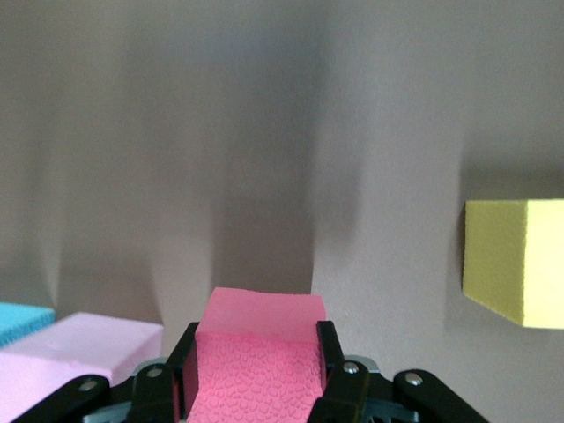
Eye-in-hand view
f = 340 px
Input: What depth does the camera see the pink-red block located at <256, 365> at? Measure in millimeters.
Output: 137 mm
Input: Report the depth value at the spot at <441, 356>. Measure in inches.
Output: 8.8 in
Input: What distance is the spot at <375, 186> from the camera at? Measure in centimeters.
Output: 22.1 cm
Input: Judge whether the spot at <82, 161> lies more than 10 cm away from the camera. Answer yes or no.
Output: Yes
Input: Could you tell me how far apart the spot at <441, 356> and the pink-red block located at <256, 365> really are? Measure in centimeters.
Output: 14.6 cm
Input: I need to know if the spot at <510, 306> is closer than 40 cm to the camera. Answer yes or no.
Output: Yes
